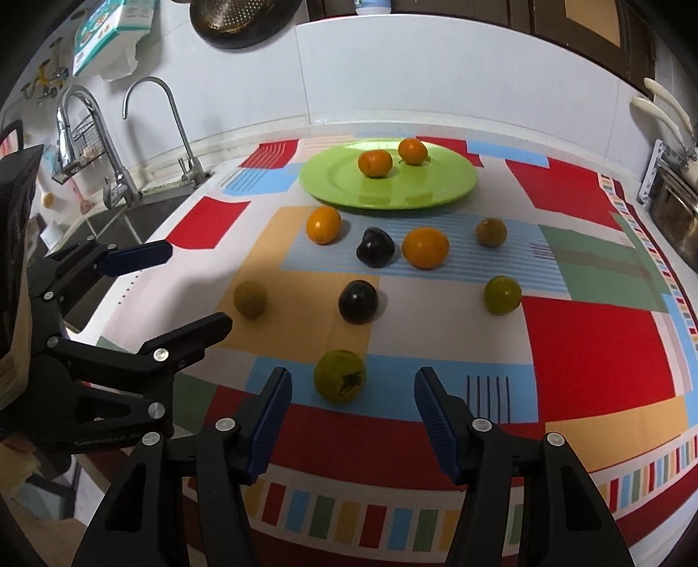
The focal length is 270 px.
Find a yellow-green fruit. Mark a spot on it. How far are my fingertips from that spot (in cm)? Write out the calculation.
Where the fingertips would meet: at (355, 374), depth ≈ 12.9 cm
Yellow-green fruit: at (251, 296), depth ≈ 17.8 cm
Ahead = object depth - fingertip depth = 17.8 - 12.9 = 4.9 cm
Right of the fingertips ≈ -7.2 cm
Down from the fingertips ≈ -3.9 cm
Straight-line distance = √(ahead² + right² + down²) = √(4.9² + (-7.2)² + (-3.9)²) = 9.5 cm
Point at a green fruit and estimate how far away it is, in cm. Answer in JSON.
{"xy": [502, 292], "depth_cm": 15.7}
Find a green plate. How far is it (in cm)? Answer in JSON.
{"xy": [333, 178], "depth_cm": 31.0}
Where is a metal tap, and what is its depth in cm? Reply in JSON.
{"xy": [195, 174], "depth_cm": 41.0}
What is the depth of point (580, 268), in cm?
19.2
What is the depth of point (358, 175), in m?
0.31
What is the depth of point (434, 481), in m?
0.11
